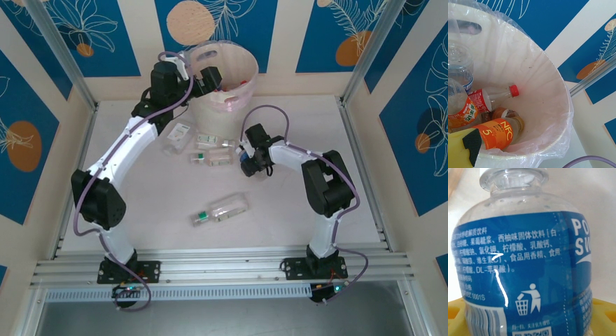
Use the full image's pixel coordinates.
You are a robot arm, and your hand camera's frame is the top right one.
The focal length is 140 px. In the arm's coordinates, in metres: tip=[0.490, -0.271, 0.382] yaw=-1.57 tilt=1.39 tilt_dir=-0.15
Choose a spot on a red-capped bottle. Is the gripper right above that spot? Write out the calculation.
Red-capped bottle: at (498, 95)
Spot straight below the gripper: (503, 164)
Gap right in the image ≈ 0.001 m
Gap up in the image ≈ 0.202 m
Image right, in the arm's axes = (cos(yaw), sin(yaw)) = (cos(-1.57), sin(-1.57)) = (0.001, -1.000)
Image up, in the arm's axes = (-sin(yaw), cos(yaw)) = (1.000, 0.001)
Move = gap right × image right + gap up × image up = 0.001 × (0.001, -1.000) + 0.202 × (1.000, 0.001) = (0.202, -0.001) m
Goal = tip + move = (0.490, -0.271) + (0.202, -0.001) = (0.692, -0.272) m
Length of the move = √(0.202² + (-0.001)²) = 0.202 m
Lined up (within 0.02 m)? 0.202 ≥ 0.02, so no
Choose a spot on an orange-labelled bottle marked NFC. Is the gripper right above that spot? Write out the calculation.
Orange-labelled bottle marked NFC: at (497, 132)
Spot straight below the gripper: (503, 164)
Gap right in the image ≈ 0.010 m (measured parallel to the ground, though from here the point appears left of the landing spot)
Gap up in the image ≈ 0.072 m
Image right, in the arm's axes = (cos(yaw), sin(yaw)) = (cos(-1.57), sin(-1.57)) = (0.001, -1.000)
Image up, in the arm's axes = (-sin(yaw), cos(yaw)) = (1.000, 0.001)
Move = gap right × image right + gap up × image up = 0.010 × (0.001, -1.000) + 0.072 × (1.000, 0.001) = (0.072, -0.010) m
Goal = tip + move = (0.490, -0.271) + (0.072, -0.010) = (0.562, -0.281) m
Length of the move = √(0.072² + (-0.010)²) = 0.073 m
Lined up (within 0.02 m)? 0.073 ≥ 0.02, so no
